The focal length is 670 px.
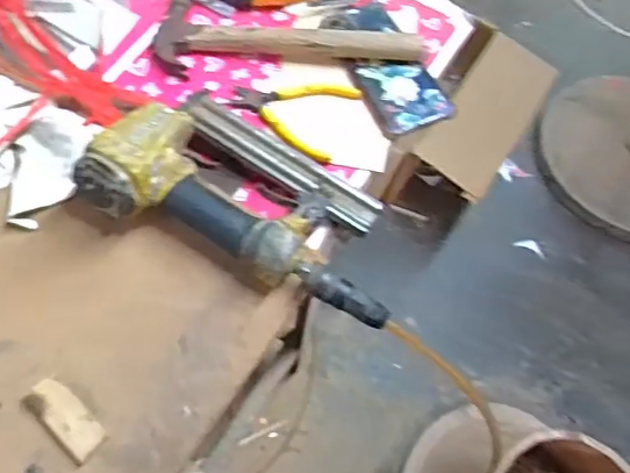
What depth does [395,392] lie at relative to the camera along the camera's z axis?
3.744 feet

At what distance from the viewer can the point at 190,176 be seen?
0.553m

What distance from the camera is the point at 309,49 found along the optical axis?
663 millimetres

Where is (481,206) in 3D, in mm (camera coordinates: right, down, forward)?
(319, -60, 1317)

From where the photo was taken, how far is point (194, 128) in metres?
0.599

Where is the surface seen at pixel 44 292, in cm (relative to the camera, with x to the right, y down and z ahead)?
(-22.3, 4.6, 53.6)

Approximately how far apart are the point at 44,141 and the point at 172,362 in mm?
231

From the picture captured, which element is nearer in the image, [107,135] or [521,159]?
[107,135]

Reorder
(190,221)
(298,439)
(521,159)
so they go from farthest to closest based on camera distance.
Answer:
(521,159)
(298,439)
(190,221)

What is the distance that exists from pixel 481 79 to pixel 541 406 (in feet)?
1.849

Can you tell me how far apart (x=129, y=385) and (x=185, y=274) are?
100 millimetres

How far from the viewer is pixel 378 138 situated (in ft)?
2.110

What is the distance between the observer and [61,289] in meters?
0.537

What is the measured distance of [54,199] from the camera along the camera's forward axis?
0.558 m

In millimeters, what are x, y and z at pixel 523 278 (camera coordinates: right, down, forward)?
(350, 69, 1167)

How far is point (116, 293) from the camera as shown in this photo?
53.8 centimetres

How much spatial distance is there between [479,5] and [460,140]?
0.526 metres

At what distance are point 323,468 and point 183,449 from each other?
25.32 inches

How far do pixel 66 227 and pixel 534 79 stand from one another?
859 mm

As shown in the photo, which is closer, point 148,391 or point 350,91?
point 148,391

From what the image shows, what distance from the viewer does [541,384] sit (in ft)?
3.827

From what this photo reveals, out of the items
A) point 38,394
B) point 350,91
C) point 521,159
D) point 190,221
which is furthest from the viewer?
point 521,159

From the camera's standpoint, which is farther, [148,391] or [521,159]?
[521,159]
